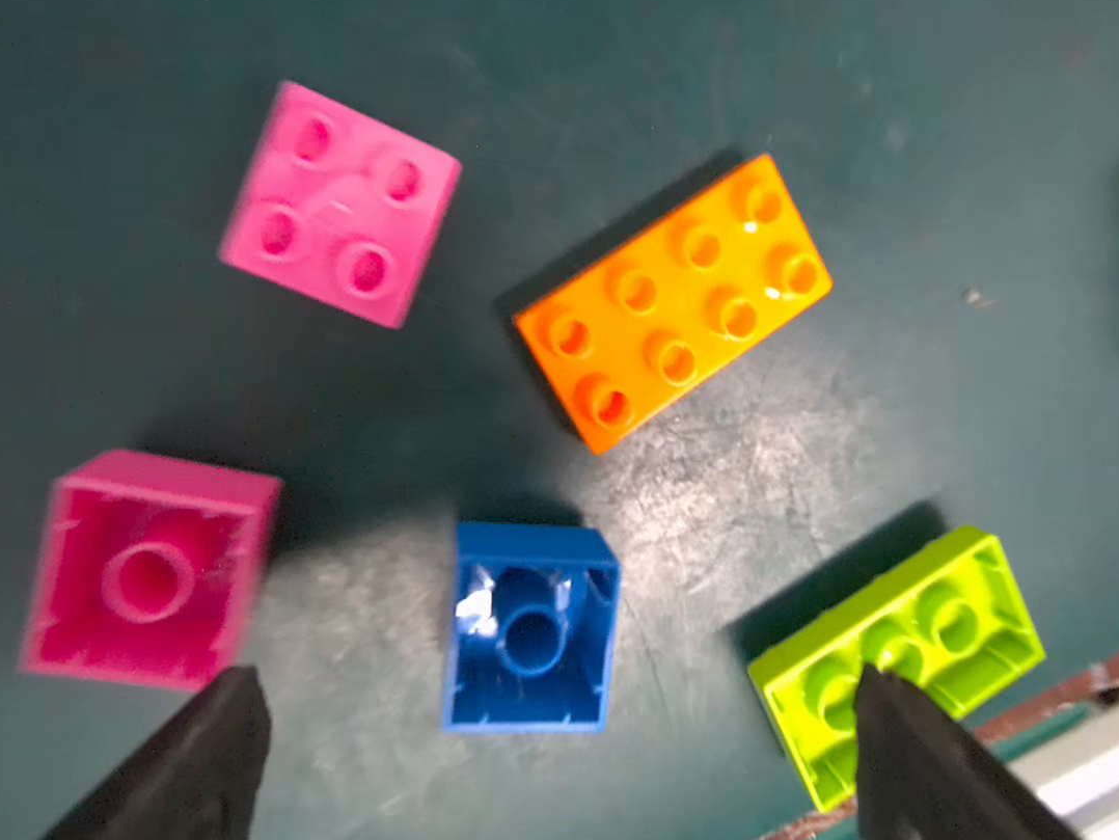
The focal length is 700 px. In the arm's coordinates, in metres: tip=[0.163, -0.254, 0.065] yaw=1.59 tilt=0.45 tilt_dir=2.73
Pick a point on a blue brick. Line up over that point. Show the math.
Blue brick: at (538, 577)
Where the gripper would land: (524, 588)
Error right in the picture ≈ 0.004 m
Error up in the picture ≈ 0.000 m
Picture right, in the arm's axes = (cos(yaw), sin(yaw)) = (cos(1.59), sin(1.59)) = (-0.019, 1.000)
Picture up, in the arm's axes = (-sin(yaw), cos(yaw)) = (-1.000, -0.019)
Move = error right × picture right + error up × picture up = 0.004 × (-0.019, 1.000) + 0.000 × (-1.000, -0.019) = (0.000, 0.004) m
New position = tip + move = (0.163, -0.254) + (0.000, 0.004) = (0.163, -0.250) m
Distance to move = √(0.000² + 0.004²) = 0.004 m
Lined up to begin with (within 0.02 m)? 0.004 < 0.02, so yes
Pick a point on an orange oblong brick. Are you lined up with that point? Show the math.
Orange oblong brick: at (627, 339)
Where the gripper would land: (524, 588)
Error right in the picture ≈ 0.024 m
Error up in the picture ≈ 0.045 m
Picture right, in the arm's axes = (cos(yaw), sin(yaw)) = (cos(1.59), sin(1.59)) = (-0.019, 1.000)
Picture up, in the arm's axes = (-sin(yaw), cos(yaw)) = (-1.000, -0.019)
Move = error right × picture right + error up × picture up = 0.024 × (-0.019, 1.000) + 0.045 × (-1.000, -0.019) = (-0.045, 0.023) m
New position = tip + move = (0.163, -0.254) + (-0.045, 0.023) = (0.118, -0.231) m
Distance to move = √((-0.045)² + 0.023²) = 0.051 m
Lined up (within 0.02 m)? 0.051 ≥ 0.02, so no
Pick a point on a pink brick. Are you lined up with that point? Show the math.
Pink brick: at (344, 200)
Where the gripper would land: (524, 588)
Error right in the picture ≈ -0.032 m
Error up in the picture ≈ 0.070 m
Picture right, in the arm's axes = (cos(yaw), sin(yaw)) = (cos(1.59), sin(1.59)) = (-0.019, 1.000)
Picture up, in the arm's axes = (-sin(yaw), cos(yaw)) = (-1.000, -0.019)
Move = error right × picture right + error up × picture up = -0.032 × (-0.019, 1.000) + 0.070 × (-1.000, -0.019) = (-0.069, -0.033) m
New position = tip + move = (0.163, -0.254) + (-0.069, -0.033) = (0.094, -0.287) m
Distance to move = √((-0.069)² + (-0.033)²) = 0.076 m
Lined up (within 0.02 m)? 0.076 ≥ 0.02, so no
